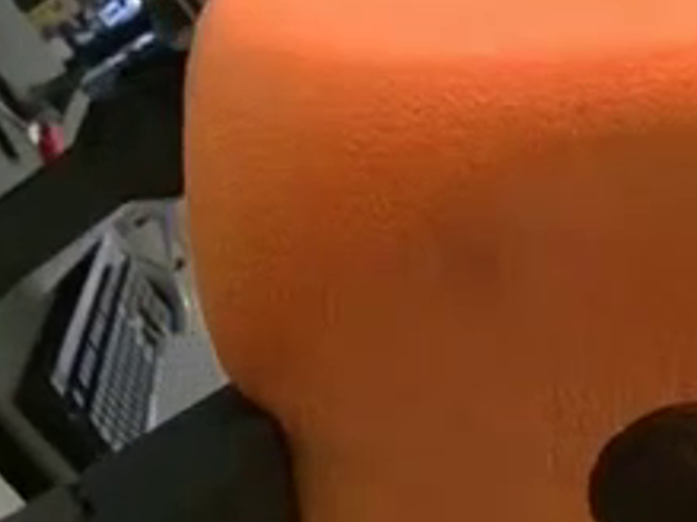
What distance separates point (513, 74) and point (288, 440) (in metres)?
0.037

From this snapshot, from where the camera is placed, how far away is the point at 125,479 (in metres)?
0.079

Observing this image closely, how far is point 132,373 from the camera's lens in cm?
98.6

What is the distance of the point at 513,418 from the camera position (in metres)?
0.092

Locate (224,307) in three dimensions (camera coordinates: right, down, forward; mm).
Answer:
(-10, 4, 92)

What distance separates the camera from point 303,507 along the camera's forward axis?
3.84 inches

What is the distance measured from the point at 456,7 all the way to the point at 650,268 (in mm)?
29

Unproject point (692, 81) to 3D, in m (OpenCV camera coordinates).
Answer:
(0.028, -0.015, 0.081)

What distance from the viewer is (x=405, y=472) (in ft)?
0.311

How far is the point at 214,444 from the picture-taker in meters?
0.085

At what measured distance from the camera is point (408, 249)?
85 mm

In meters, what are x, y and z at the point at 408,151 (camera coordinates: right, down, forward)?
(0.005, -0.009, 0.084)

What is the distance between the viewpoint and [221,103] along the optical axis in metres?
0.092

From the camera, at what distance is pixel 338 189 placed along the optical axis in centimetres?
8.5

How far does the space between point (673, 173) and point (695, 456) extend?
0.029 meters

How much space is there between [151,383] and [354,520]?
93.6 cm

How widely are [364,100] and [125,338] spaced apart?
3.103ft
